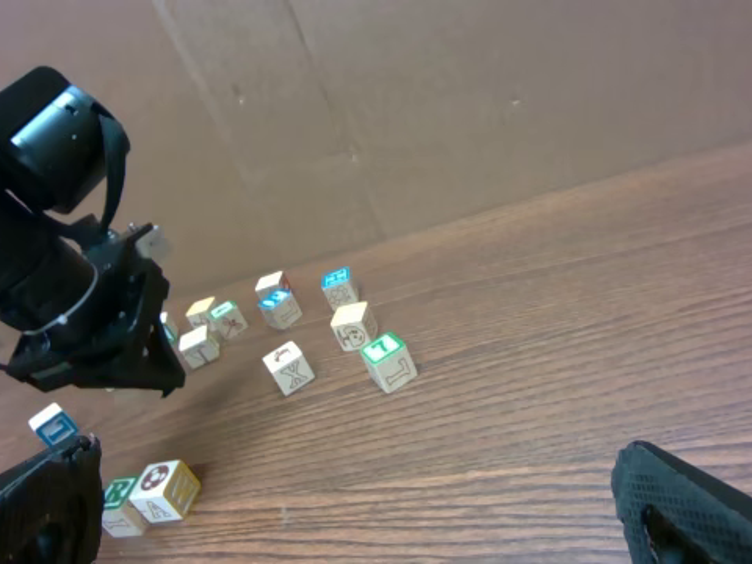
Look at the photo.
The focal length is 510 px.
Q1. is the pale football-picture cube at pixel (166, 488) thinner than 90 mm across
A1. yep

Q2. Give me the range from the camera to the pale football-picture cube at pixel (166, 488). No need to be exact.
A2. 350 mm

